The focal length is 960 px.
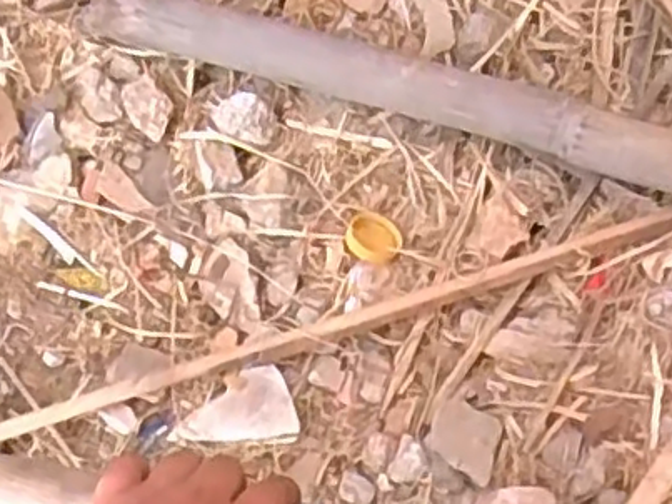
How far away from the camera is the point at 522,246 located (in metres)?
0.685

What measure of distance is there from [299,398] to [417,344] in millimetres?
90

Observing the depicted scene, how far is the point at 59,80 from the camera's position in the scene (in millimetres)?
754

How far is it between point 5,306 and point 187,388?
0.525 ft

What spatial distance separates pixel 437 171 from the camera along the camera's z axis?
714mm

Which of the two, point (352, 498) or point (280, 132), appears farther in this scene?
point (280, 132)

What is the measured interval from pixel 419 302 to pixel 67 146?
0.295 m

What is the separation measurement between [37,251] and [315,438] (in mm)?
251

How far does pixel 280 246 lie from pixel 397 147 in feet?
0.384

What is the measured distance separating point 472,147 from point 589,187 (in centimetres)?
9.0

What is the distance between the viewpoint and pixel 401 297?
2.208ft

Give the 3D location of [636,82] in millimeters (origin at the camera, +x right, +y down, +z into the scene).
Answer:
(227, -128, 723)

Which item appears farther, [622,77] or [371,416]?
[622,77]

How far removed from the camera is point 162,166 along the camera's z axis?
0.725m

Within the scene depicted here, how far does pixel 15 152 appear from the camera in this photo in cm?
72.4

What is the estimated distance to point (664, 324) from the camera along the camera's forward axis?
66.0cm

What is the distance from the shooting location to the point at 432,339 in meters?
0.671

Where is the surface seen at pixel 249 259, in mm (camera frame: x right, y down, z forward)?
(-63, 5, 696)

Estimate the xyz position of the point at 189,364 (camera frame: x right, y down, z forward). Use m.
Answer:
(-0.102, 0.078, 0.664)

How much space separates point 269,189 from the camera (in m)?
0.715
